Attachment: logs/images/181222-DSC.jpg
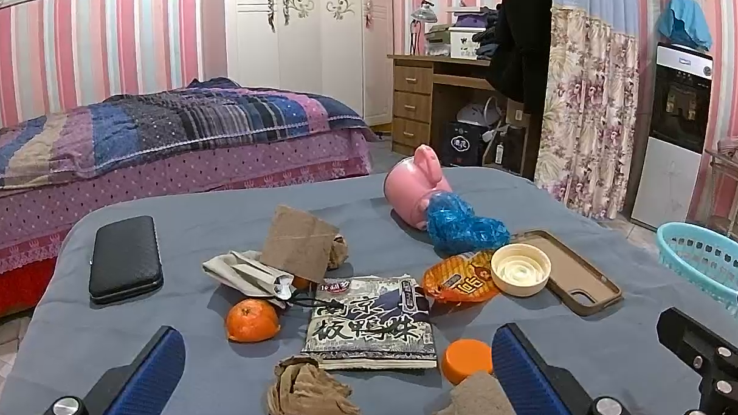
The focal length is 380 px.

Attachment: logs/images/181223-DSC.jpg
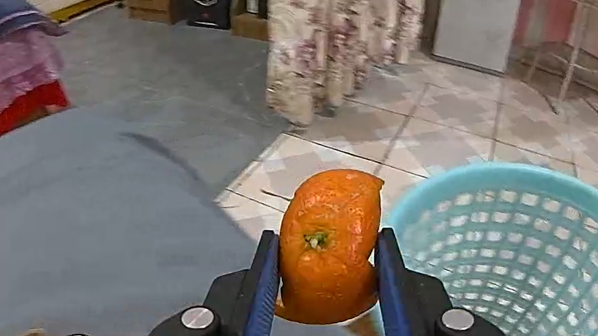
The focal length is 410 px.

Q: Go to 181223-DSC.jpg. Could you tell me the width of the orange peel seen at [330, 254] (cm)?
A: 2.5
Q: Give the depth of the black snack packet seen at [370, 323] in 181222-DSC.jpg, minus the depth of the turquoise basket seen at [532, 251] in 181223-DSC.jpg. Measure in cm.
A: -9.0
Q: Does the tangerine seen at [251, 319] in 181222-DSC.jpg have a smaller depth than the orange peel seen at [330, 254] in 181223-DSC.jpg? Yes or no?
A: No.
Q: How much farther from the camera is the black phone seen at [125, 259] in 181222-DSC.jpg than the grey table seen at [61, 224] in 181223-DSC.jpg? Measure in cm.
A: 9.3
